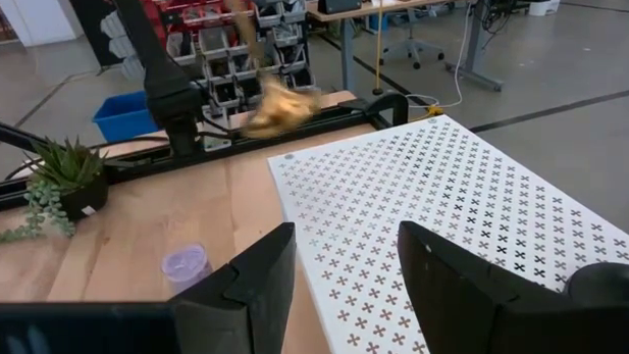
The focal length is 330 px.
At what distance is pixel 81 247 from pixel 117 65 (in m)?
4.054

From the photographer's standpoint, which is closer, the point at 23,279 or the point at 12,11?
the point at 23,279

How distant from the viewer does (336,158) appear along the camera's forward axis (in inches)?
13.25

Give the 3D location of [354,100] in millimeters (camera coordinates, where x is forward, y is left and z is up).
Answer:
(714, -86, 165)

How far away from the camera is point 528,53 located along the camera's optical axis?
10.198 feet

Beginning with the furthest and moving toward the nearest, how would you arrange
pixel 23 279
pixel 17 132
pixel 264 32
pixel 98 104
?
pixel 98 104
pixel 264 32
pixel 17 132
pixel 23 279

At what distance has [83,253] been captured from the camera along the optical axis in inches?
17.91

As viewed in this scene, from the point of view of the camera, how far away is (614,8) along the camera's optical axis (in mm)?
3902

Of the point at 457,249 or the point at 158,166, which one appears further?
the point at 158,166

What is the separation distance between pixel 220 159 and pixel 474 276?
1.936 feet

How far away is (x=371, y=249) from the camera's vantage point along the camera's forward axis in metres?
0.237

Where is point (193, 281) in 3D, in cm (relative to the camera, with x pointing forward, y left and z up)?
(36.2, 13.4, -11.5)

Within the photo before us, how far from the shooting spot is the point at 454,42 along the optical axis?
3450mm

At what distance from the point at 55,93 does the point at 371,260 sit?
4.201m

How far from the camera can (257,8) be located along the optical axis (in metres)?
1.892

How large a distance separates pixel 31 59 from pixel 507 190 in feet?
19.513

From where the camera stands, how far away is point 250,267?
72mm

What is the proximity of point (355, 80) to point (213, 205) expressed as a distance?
8.892ft

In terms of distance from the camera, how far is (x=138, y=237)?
0.470 meters

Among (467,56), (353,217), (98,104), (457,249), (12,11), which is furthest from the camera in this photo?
(12,11)

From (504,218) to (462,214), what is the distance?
1.16 inches

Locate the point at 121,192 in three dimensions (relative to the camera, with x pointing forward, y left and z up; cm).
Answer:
(56.5, 33.3, -2.6)

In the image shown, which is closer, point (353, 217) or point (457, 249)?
point (457, 249)
